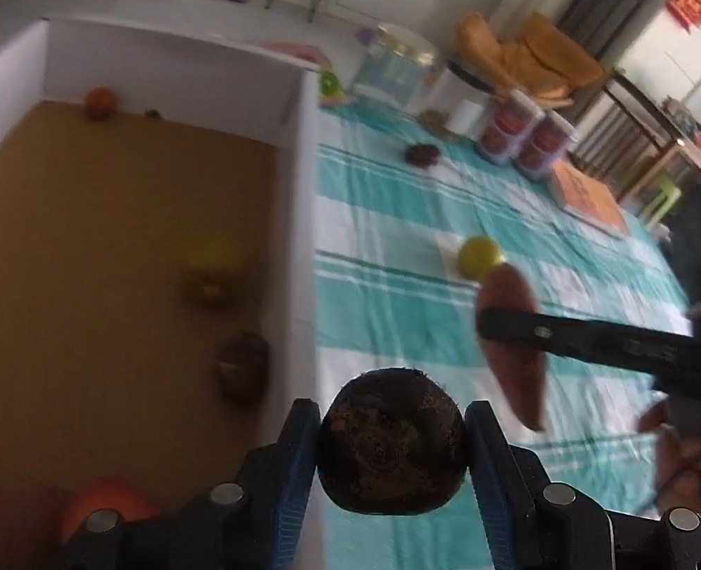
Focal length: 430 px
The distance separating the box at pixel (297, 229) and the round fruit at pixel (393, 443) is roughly 16.5 centimeters.
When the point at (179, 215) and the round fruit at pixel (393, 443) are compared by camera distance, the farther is the point at (179, 215).
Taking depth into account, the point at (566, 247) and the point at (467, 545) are 48.5 centimeters apart.
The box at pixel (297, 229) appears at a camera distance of 24.5 centimeters.
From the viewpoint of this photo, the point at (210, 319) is 29.1 centimeters away.
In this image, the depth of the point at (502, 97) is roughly 61.2 centimeters.
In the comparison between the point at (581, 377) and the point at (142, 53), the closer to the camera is the point at (142, 53).
